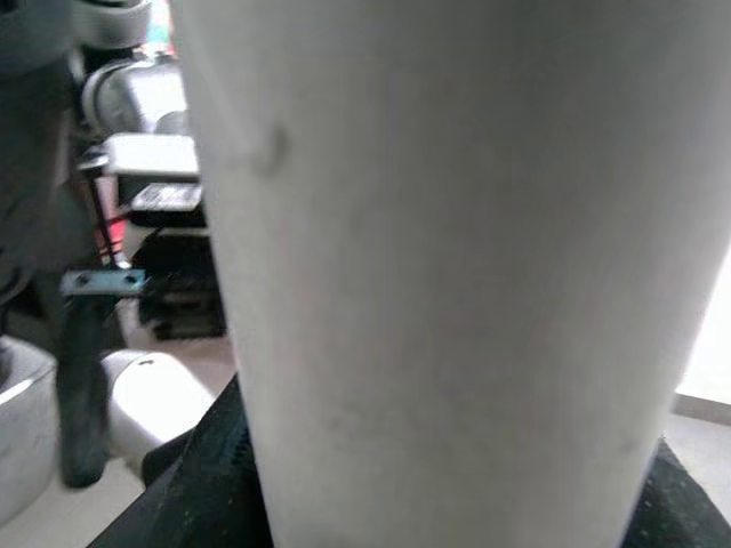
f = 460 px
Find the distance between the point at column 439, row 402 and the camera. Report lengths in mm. ~52mm.
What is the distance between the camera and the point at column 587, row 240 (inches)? ~1.7in.
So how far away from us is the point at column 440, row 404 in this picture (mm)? ~52mm.
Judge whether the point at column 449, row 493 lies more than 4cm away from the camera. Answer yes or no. Yes.
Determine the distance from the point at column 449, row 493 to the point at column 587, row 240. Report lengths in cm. ~3.5cm.
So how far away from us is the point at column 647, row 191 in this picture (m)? ~0.044m.
